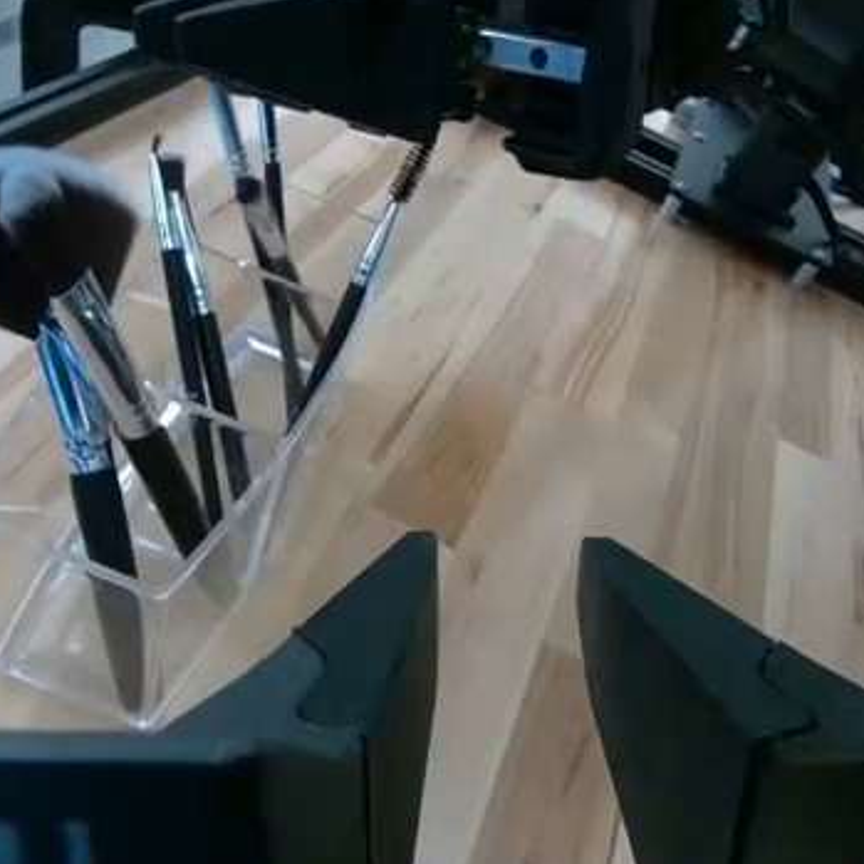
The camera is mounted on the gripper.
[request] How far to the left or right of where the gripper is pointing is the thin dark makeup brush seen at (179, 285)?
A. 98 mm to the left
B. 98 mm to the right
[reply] A
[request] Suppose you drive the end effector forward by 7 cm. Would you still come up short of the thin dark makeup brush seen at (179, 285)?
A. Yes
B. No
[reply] A
